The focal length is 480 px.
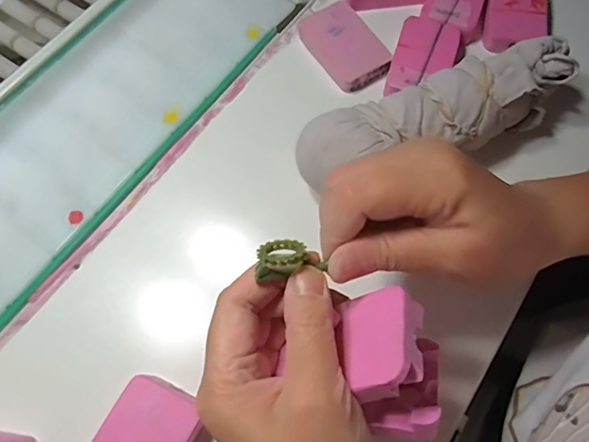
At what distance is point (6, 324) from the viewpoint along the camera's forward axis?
0.318m

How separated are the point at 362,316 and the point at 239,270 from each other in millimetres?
650

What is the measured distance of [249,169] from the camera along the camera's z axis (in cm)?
82.8

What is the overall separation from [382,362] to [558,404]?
12.5 cm

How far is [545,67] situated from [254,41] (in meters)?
0.217

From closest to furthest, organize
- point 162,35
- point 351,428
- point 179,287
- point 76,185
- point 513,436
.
1. point 351,428
2. point 513,436
3. point 76,185
4. point 162,35
5. point 179,287

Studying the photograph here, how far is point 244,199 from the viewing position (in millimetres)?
840

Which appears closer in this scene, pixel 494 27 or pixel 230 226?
pixel 494 27

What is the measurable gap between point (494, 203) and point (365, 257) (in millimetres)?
62

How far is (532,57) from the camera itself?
1.019 feet

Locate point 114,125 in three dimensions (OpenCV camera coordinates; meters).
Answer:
(-0.130, -0.070, 0.358)

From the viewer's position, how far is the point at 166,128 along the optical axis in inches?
13.99

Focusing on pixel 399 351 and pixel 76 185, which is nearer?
pixel 399 351

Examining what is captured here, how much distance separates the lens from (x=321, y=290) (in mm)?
214

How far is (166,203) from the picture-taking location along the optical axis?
0.798 meters

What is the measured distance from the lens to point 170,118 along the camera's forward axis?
1.170ft

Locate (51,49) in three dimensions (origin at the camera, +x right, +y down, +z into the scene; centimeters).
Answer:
(-19.0, -13.5, 39.0)

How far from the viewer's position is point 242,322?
0.705ft

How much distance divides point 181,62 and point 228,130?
421mm

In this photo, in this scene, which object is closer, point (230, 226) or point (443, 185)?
point (443, 185)

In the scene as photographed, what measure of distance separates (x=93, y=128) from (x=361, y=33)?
21.6 cm

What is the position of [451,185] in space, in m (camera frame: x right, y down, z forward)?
(0.067, -0.015, 0.200)

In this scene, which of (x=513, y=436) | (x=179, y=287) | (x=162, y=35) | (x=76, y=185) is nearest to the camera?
(x=513, y=436)
